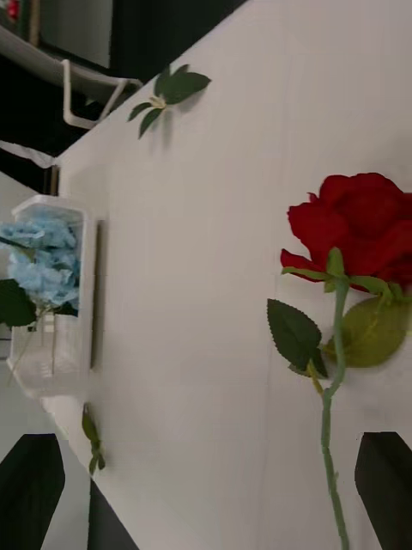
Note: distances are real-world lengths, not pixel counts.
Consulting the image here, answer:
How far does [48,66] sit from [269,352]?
4.198ft

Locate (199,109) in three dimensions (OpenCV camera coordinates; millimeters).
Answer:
(-3, -207, 418)

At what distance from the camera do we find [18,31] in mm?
1431

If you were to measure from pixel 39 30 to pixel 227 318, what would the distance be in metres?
1.71

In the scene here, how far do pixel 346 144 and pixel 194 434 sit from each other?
349mm

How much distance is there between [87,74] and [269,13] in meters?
1.08

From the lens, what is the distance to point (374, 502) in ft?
0.28

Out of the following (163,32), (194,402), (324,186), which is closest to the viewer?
(324,186)

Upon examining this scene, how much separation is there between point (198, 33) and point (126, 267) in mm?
1697

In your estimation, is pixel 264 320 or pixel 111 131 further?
pixel 111 131

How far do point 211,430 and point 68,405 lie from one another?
549mm

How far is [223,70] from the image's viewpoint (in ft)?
1.25

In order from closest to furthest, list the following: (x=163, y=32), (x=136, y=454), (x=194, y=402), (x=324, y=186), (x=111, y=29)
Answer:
(x=324, y=186)
(x=194, y=402)
(x=136, y=454)
(x=163, y=32)
(x=111, y=29)

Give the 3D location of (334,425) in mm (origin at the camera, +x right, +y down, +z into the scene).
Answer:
(104, 118, 264)

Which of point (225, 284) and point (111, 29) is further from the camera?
point (111, 29)

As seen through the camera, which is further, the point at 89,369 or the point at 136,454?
the point at 89,369

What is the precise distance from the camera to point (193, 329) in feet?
1.36

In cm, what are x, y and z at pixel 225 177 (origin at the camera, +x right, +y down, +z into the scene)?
(2.6, -11.0, 37.6)

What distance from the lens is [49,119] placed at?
1.19m

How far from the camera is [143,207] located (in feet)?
1.73

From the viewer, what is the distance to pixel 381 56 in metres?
0.24

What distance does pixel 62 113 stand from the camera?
3.951ft

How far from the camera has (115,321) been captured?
1.956ft
